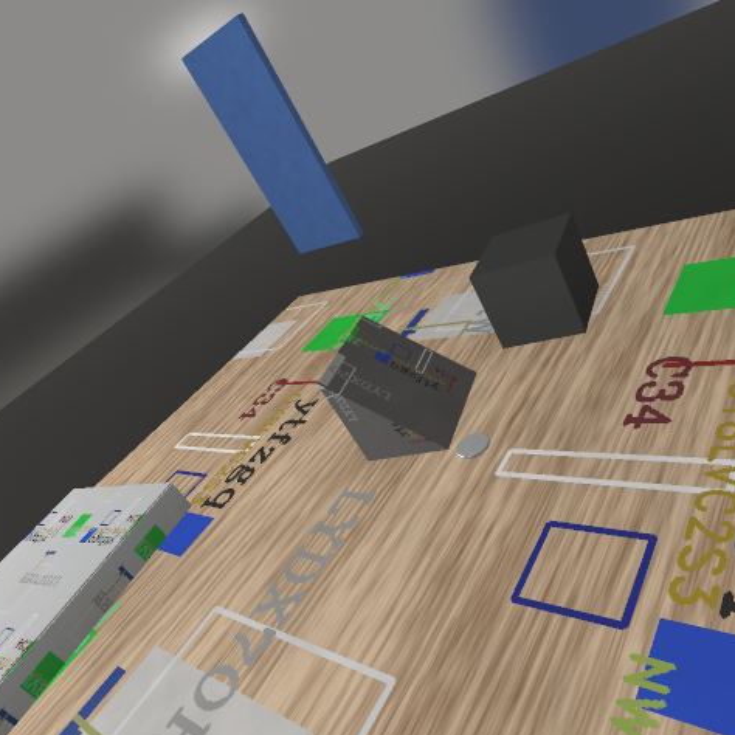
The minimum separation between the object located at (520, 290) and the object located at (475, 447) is 80 millimeters.
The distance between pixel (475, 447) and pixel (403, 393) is 55 millimeters.
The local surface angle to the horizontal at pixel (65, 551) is 0°.
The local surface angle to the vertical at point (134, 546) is 0°.
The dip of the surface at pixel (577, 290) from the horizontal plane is 89°.
